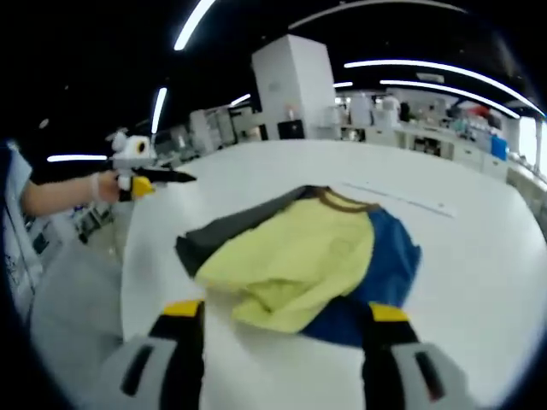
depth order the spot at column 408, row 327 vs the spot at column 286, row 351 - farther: the spot at column 286, row 351
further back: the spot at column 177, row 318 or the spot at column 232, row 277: the spot at column 232, row 277
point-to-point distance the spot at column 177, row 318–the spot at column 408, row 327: 12.0 cm
